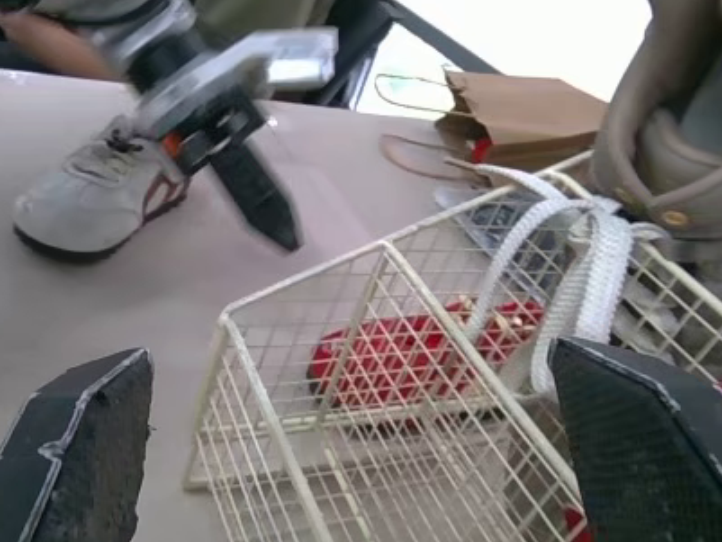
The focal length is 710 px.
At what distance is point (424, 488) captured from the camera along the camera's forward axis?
374mm

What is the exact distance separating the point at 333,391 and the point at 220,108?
163 mm

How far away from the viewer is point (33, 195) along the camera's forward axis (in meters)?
0.440

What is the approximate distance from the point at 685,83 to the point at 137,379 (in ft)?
0.822

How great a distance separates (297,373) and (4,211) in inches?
8.74

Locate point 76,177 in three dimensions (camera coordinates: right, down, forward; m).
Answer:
(-0.184, -0.060, 0.438)

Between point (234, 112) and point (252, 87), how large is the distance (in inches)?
0.65

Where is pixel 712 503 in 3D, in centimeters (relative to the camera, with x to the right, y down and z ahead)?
(3.2, 2.2, 6.7)

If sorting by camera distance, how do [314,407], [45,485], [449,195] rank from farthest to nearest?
[449,195] → [314,407] → [45,485]

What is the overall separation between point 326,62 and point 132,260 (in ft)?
0.579

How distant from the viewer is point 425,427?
399mm

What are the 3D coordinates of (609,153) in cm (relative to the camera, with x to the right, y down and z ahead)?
(9.6, -4.5, 28.5)

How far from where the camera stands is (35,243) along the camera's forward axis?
1.398 feet

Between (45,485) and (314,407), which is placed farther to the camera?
(314,407)

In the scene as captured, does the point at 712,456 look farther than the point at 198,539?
No

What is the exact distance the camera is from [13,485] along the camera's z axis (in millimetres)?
62

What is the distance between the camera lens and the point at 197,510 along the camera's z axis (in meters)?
0.317

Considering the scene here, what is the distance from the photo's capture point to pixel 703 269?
27.0 centimetres

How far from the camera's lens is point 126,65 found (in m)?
0.379

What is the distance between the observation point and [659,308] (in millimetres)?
273

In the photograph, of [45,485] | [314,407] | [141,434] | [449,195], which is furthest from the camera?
[449,195]

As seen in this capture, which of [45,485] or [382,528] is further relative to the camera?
[382,528]

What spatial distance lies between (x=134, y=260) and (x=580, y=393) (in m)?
0.391
